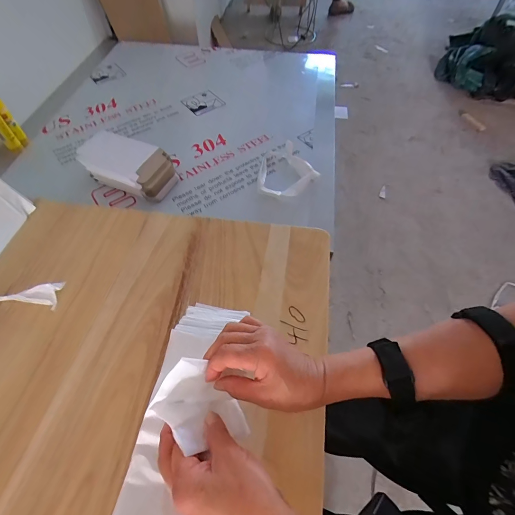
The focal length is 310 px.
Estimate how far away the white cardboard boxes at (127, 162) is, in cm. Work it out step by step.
Edge pixels: (78, 148), (177, 181)
Actual size ≈ 22.3 cm
Size in pixels = sqrt((177 - 78)^2 + (181 - 148)^2) = 104 px
Distance from the camera = focal length * actual size / size in pixels = 310 * 22.3 / 104 = 66.5 cm
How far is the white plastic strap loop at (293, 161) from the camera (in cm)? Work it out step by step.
Edge pixels: (262, 193), (301, 158)
Actual size ≈ 11.6 cm
Size in pixels = sqrt((301 - 262)^2 + (193 - 158)^2) = 52 px
Distance from the camera = focal length * actual size / size in pixels = 310 * 11.6 / 52 = 69.2 cm
